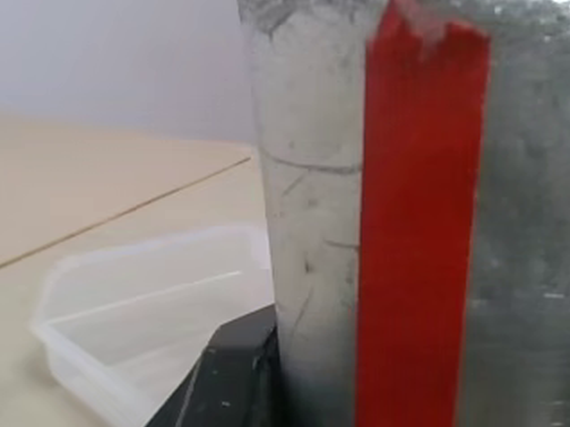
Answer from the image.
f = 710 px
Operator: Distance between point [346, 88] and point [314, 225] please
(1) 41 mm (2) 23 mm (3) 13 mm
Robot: 3
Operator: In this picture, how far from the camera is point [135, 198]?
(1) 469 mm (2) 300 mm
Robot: 1
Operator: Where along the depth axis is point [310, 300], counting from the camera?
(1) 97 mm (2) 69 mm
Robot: 2
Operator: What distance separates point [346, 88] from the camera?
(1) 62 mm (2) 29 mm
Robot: 1
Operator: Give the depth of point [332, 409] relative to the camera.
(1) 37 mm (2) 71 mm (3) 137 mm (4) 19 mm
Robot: 2
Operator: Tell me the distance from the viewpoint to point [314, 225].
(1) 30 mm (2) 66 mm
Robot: 2
